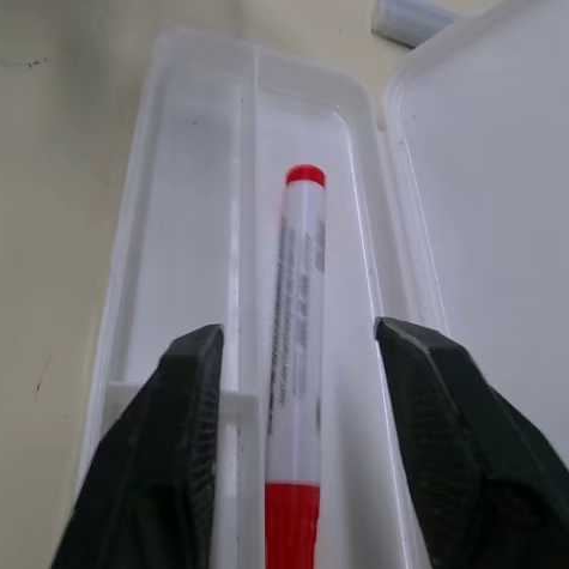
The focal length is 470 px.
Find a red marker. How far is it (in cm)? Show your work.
Pixel: (292, 358)
Opposite edges: (271, 369), (321, 370)
Size in the image = √((321 - 271)² + (370 - 369)²) = 50 px
True size ≈ 1.4 cm
Depth = focal length · true size / size in the image = 470 · 1.4 / 50 = 13.2 cm
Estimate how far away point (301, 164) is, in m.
0.186
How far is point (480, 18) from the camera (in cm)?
16.8
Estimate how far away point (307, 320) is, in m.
0.139
